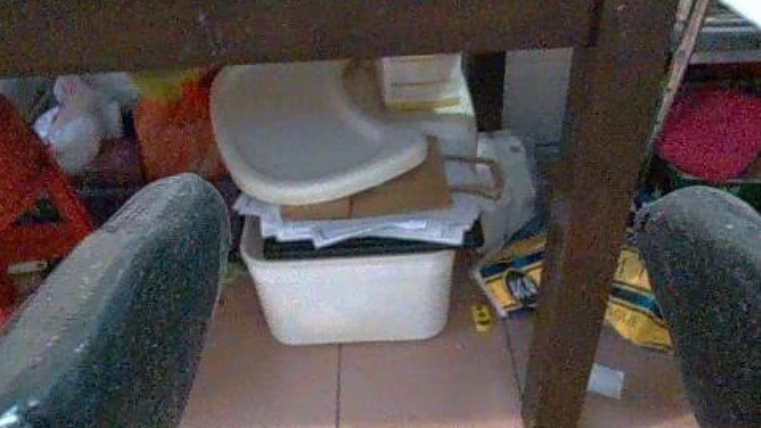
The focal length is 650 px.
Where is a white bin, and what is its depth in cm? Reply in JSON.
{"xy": [386, 298], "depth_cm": 96.8}
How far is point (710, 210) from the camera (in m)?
0.088
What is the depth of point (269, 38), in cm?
49.5
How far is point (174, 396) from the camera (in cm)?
8.0
